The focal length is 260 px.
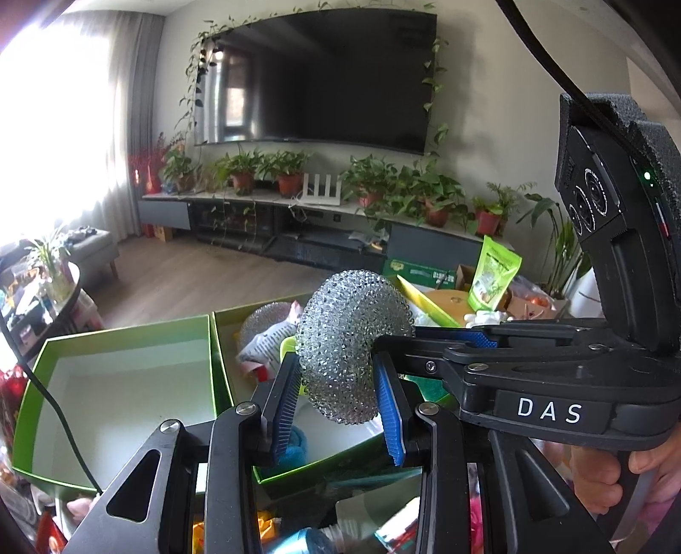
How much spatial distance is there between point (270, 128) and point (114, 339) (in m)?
1.601

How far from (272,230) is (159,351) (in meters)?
1.381

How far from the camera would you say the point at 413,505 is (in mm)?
136

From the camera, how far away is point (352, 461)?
0.600 feet

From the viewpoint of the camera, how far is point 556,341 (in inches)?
3.86

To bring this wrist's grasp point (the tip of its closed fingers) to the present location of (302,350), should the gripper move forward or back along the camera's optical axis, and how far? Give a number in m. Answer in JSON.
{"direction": "back", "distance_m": 0.019}

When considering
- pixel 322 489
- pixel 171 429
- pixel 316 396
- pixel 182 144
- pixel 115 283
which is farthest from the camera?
pixel 182 144

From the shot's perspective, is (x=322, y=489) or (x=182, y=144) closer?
(x=322, y=489)

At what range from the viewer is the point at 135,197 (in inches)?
67.87

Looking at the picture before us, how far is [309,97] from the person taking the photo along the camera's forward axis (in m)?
1.231

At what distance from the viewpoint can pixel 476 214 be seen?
3.940 ft

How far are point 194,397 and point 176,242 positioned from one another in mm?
2051

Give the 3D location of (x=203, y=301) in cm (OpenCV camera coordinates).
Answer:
(-72.3, 5.2, 127.6)

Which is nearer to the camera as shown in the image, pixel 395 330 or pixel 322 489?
pixel 395 330

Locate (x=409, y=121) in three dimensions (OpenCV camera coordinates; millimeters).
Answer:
(385, -918, 1170)

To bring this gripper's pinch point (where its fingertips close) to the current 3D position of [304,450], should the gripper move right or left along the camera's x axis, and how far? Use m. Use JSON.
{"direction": "left", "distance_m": 0.029}

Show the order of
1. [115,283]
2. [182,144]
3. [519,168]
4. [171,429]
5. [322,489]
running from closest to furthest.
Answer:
[171,429]
[322,489]
[519,168]
[115,283]
[182,144]

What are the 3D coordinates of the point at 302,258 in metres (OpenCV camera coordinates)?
(-0.200, -0.182, 1.435)

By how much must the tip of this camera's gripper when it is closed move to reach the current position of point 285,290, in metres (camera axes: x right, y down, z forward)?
(-0.287, -0.040, 1.282)

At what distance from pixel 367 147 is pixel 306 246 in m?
0.692

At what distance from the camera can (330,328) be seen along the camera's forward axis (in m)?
0.111

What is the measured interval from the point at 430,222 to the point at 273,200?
905 millimetres

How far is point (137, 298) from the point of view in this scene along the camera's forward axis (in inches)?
48.22

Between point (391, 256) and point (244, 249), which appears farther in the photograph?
point (244, 249)

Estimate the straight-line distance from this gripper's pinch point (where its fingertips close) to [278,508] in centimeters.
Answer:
16.7

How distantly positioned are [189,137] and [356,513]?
2309mm

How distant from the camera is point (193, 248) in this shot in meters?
1.767
